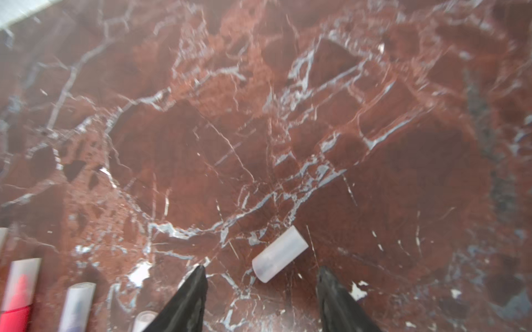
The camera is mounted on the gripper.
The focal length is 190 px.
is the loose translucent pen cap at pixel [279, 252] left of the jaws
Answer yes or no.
No.
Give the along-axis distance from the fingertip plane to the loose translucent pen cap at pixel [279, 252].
0.022m.
